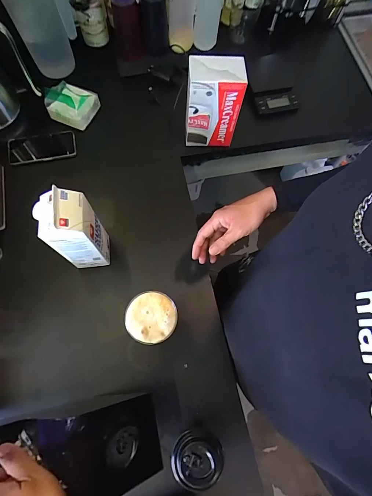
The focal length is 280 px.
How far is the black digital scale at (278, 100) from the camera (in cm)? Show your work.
Opposite edges: (254, 105), (297, 98)
Physical size ≈ 12.2 cm
Apparent size = √((297 - 254)² + (105 - 98)²) = 44 px
Depth = focal length · physical size / apparent size = 280 · 12.2 / 44 = 77.6 cm
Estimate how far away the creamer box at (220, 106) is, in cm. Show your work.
Opposite edges: (219, 56), (214, 146)
Physical size ≈ 21.4 cm
Apparent size = √((219 - 214)² + (146 - 56)²) = 90 px
Depth = focal length · physical size / apparent size = 280 · 21.4 / 90 = 66.6 cm
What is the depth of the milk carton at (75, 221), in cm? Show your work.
Opposite edges: (52, 185), (101, 266)
Physical size ≈ 17.8 cm
Apparent size = √((101 - 52)² + (266 - 185)²) = 95 px
Depth = focal length · physical size / apparent size = 280 · 17.8 / 95 = 52.5 cm
